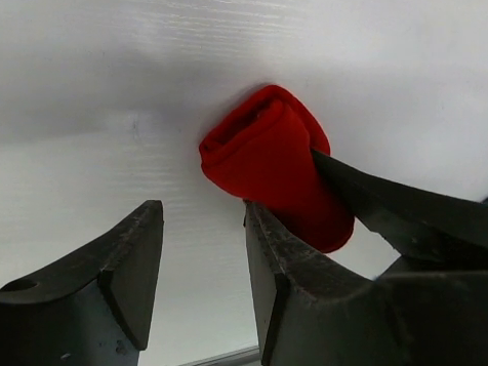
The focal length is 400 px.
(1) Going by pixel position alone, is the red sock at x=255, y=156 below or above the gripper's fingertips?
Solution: above
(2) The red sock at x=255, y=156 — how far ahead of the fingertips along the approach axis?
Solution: 3.7 centimeters
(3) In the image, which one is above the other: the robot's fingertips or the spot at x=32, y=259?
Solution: the robot's fingertips
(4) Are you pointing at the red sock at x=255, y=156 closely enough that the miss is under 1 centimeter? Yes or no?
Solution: no
